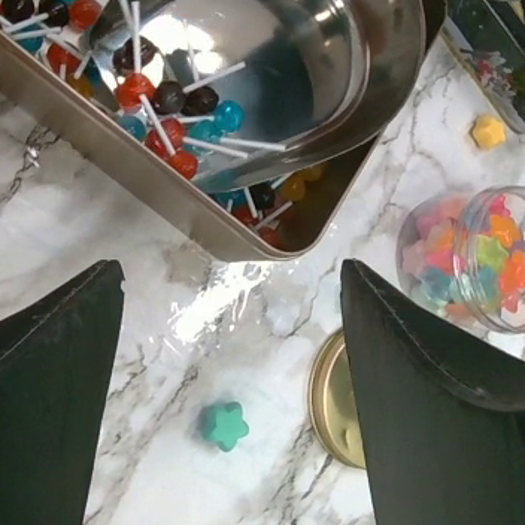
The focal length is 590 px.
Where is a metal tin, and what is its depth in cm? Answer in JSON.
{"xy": [333, 412], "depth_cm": 31.4}
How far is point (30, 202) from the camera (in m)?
0.27
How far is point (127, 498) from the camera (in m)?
0.27
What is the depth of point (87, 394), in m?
0.12
